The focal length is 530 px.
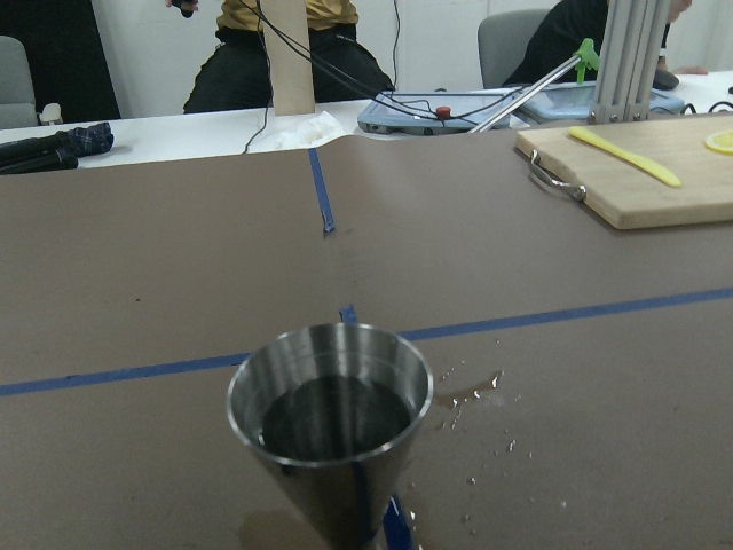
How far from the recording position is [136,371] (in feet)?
1.021

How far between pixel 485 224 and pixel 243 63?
119.5 cm

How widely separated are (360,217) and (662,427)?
11.73 inches

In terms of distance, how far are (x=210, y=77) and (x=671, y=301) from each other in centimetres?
137.3

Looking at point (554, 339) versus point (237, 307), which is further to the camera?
point (237, 307)

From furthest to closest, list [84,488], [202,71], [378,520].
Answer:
[202,71]
[84,488]
[378,520]

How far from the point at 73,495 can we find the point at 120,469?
0.070 ft

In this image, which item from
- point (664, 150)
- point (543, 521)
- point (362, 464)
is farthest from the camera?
point (664, 150)

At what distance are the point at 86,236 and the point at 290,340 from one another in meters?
0.405

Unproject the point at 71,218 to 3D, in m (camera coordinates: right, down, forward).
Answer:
(-0.283, -0.057, 0.509)

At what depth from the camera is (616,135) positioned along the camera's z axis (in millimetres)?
592

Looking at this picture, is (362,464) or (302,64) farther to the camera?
(302,64)

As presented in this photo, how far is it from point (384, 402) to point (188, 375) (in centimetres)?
19.6

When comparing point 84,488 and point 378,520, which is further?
point 84,488

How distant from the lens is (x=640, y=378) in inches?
11.25

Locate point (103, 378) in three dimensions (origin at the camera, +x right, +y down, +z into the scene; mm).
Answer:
(-152, 58, 308)

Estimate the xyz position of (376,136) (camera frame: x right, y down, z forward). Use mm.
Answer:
(18, -274, 1037)

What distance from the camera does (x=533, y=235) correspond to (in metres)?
0.433

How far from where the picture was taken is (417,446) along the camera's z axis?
254 mm

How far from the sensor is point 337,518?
0.430 ft

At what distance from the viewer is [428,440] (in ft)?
0.843

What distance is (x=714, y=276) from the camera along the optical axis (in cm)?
36.7

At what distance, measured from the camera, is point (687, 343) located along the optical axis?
30.9 cm
